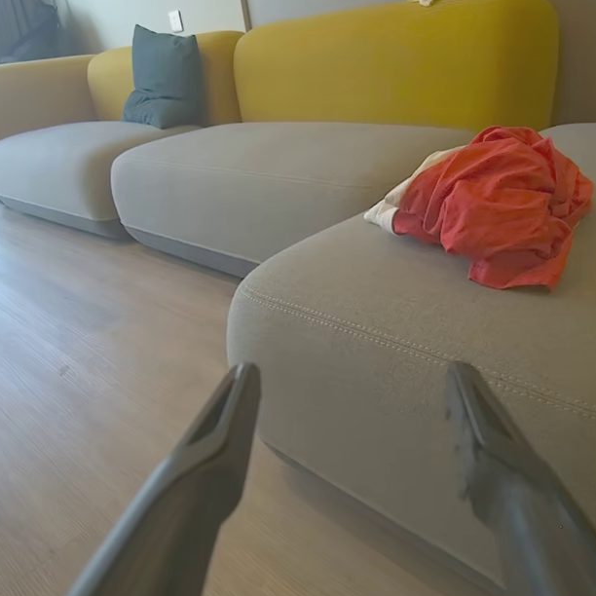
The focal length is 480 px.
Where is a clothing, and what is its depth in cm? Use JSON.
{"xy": [500, 204], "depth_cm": 44.8}
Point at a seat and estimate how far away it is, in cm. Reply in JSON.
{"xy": [525, 315], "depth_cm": 42.3}
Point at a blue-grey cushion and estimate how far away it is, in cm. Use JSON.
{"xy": [164, 77], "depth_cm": 171.6}
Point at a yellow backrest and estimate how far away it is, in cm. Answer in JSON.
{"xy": [389, 55], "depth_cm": 130.1}
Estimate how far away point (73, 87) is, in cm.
215.9
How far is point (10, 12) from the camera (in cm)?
246.6
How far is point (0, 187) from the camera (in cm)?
201.7
